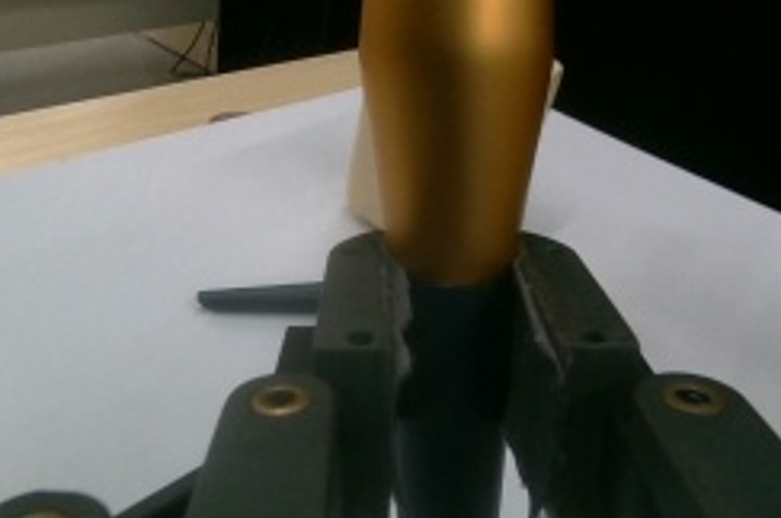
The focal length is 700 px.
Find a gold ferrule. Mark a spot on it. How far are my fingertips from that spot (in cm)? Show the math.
Where the fingertips would meet: at (441, 293), depth ≈ 11.4 cm
Gold ferrule: at (452, 49), depth ≈ 7.2 cm
Forward = object depth - fingertip depth = 7.2 - 11.4 = -4.2 cm
Right of the fingertips ≈ -0.2 cm
Down from the fingertips ≈ -2.8 cm
Total distance = √(forward² + right² + down²) = √((-4.2)² + (-0.2)² + (-2.8)²) = 5.1 cm
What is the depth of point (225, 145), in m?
0.447
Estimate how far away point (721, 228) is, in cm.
49.5
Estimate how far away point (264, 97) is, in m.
0.562
